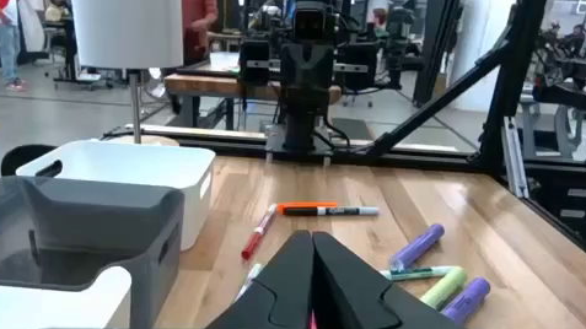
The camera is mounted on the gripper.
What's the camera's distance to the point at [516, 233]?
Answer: ~53.9 centimeters.
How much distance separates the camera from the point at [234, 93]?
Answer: ~183.2 centimeters.
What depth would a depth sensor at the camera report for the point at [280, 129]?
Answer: ~81.6 centimeters.
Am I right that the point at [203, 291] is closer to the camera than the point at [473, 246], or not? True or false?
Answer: True.
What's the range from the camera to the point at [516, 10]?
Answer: ~67.9 centimeters.
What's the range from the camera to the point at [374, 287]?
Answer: ~7.2 centimeters.
